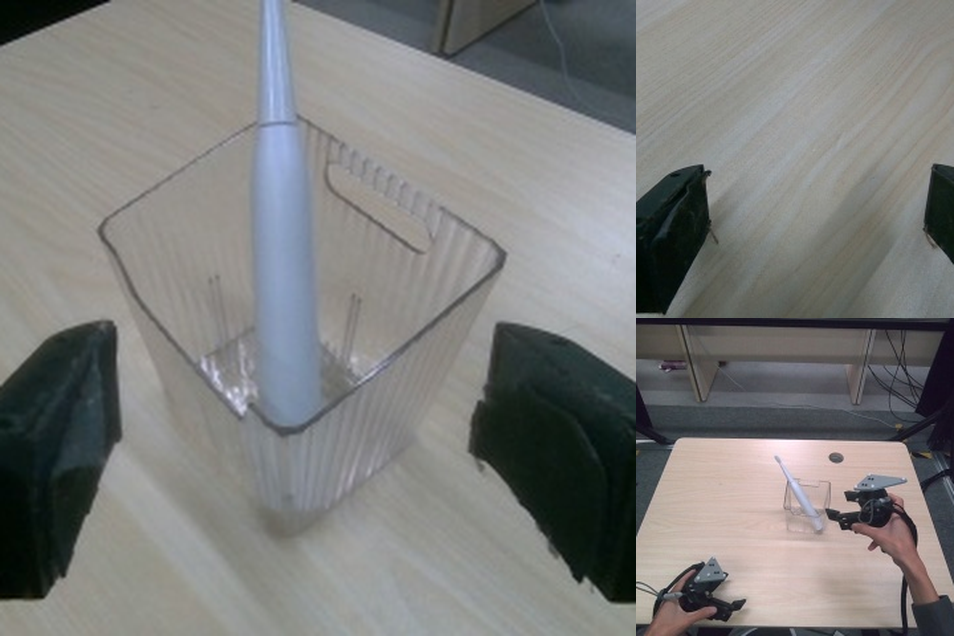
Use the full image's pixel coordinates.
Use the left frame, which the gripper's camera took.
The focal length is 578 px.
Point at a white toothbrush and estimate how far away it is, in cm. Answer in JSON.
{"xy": [284, 265], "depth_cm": 19.5}
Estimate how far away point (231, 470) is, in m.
0.24
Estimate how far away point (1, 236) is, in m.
0.36
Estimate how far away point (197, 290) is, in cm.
25.9
